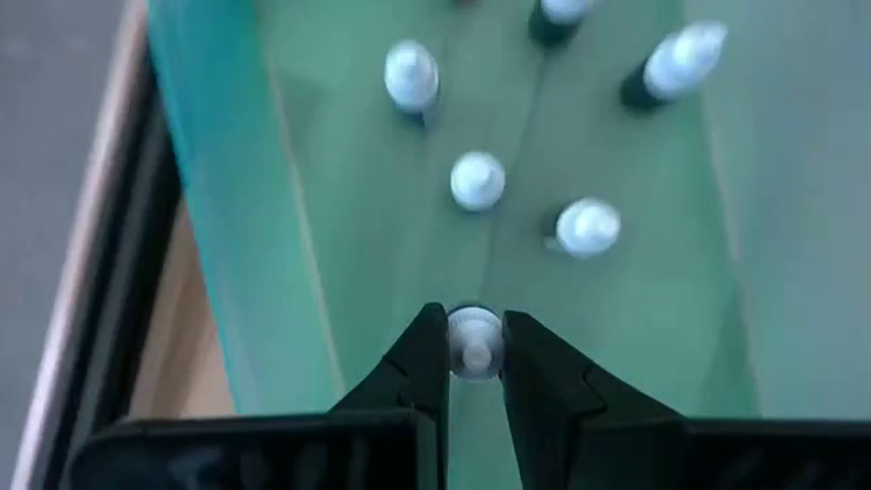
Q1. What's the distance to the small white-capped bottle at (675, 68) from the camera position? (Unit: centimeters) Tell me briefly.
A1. The small white-capped bottle at (675, 68) lies at roughly 13.9cm from the camera.

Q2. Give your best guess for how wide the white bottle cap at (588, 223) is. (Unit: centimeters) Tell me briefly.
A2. The white bottle cap at (588, 223) is roughly 1.8cm across.

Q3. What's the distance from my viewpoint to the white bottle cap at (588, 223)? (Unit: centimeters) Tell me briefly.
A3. Along the camera's viewing axis, the white bottle cap at (588, 223) is 13.9cm out.

